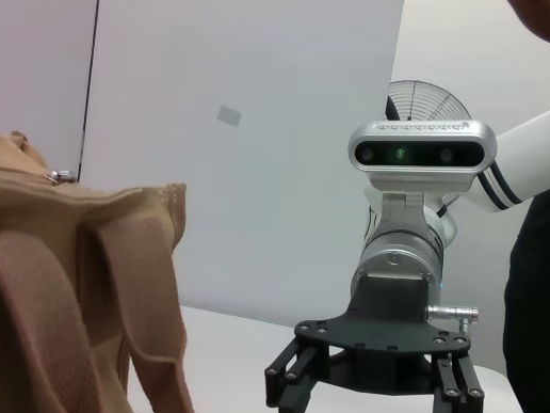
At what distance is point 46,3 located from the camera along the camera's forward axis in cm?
79.0

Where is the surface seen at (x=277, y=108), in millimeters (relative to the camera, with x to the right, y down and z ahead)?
(4, -133, 878)

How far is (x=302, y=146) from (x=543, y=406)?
0.574 meters

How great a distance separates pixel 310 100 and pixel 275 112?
5.0 centimetres

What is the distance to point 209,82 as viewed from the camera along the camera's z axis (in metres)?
0.886

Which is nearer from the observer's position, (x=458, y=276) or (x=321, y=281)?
(x=321, y=281)

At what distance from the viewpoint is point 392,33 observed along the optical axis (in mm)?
846

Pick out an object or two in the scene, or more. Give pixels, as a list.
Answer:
- fan (425, 100)
- bag (52, 310)

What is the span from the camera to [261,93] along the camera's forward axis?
87.8 cm

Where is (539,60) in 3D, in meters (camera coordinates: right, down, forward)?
(0.910, -0.502, 2.237)

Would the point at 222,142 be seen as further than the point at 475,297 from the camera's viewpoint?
No

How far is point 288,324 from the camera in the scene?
917mm

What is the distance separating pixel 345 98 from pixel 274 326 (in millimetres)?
324

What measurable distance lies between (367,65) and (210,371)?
43.8 centimetres

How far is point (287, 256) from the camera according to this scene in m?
0.903

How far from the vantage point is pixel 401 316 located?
1.294ft

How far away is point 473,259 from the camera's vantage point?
2122mm
